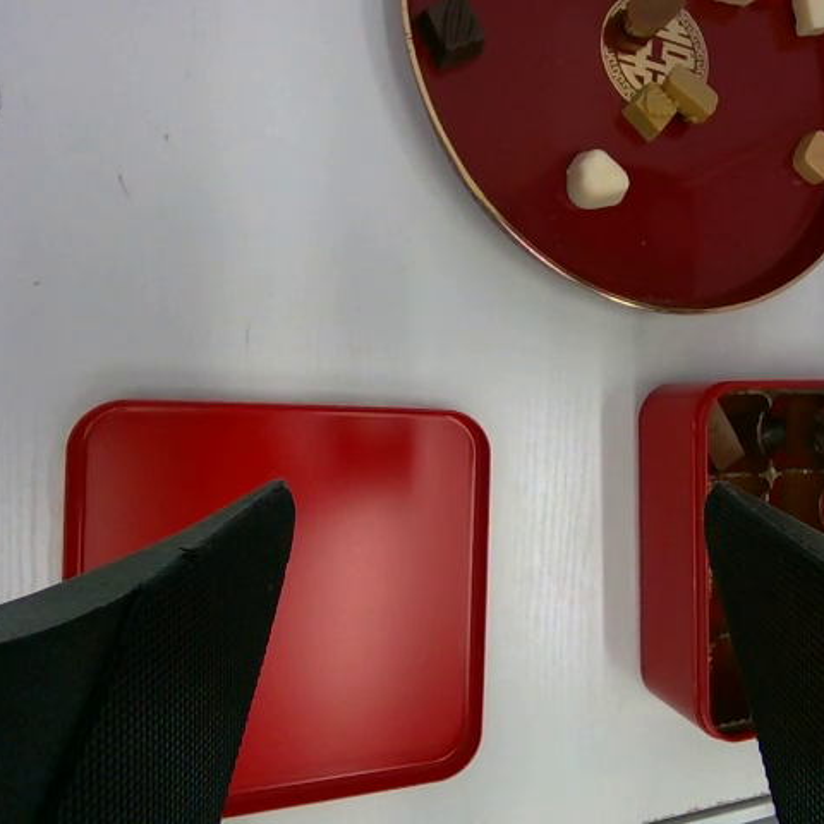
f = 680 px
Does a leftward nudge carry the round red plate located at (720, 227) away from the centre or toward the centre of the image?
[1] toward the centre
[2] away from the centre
1
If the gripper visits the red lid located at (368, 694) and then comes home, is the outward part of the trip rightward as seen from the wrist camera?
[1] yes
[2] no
2
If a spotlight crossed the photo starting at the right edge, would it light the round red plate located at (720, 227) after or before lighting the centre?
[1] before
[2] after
1
